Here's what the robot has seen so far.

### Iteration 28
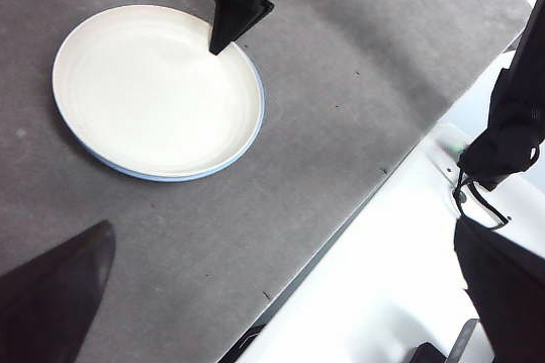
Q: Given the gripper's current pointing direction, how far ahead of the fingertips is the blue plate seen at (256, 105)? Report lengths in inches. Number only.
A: 16.3

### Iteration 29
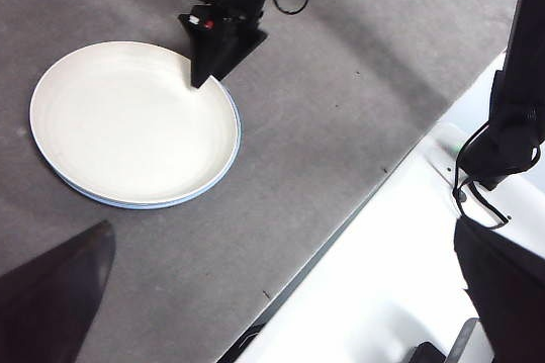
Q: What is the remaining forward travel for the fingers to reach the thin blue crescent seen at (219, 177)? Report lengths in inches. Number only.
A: 12.7
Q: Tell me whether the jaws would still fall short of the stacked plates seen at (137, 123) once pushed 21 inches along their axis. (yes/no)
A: No.
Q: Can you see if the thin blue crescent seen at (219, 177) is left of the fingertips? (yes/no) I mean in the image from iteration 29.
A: Yes.
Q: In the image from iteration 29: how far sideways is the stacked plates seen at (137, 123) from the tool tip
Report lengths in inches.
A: 6.4 left
